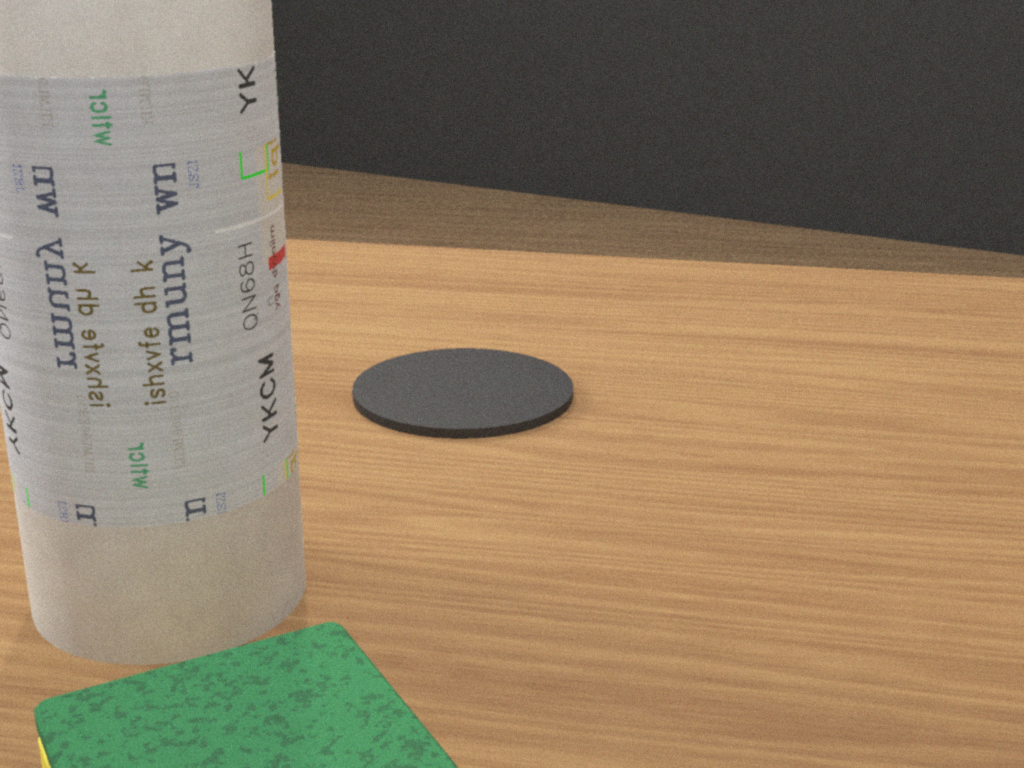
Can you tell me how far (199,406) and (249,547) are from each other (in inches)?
1.74

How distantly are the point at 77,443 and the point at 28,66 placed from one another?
90 mm

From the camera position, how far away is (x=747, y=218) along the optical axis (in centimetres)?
358.7

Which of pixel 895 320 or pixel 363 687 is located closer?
pixel 363 687

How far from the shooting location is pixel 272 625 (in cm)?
35.9

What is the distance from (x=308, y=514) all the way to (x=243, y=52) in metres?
0.17

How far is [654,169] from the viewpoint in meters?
3.67

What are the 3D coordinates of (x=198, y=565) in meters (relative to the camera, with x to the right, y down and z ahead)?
(-0.080, 0.046, 0.337)

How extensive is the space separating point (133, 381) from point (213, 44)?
8.1 cm

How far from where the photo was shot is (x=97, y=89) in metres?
0.29

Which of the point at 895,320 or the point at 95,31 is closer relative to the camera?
the point at 95,31

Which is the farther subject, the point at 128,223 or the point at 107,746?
the point at 128,223

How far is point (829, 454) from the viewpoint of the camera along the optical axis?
0.47m

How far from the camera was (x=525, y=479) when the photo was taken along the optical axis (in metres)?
0.45

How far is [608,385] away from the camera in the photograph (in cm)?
53.0

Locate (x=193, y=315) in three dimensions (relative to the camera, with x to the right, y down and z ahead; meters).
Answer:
(-0.076, -0.016, 0.315)

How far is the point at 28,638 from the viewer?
1.162 ft

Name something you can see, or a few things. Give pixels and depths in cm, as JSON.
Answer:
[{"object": "coaster", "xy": [462, 393], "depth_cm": 51.0}]
